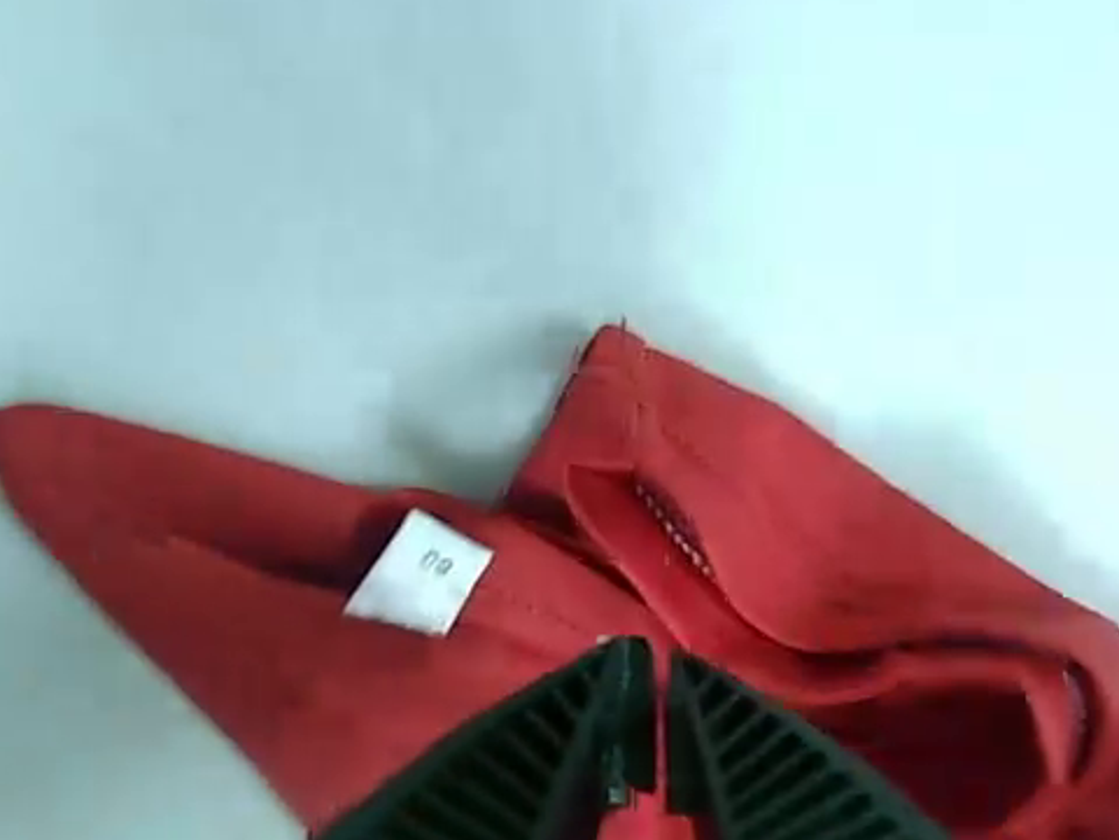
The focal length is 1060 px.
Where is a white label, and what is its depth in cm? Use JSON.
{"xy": [418, 586], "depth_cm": 16.3}
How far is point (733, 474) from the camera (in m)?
0.172
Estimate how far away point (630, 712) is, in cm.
12.5
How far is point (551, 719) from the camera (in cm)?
11.9
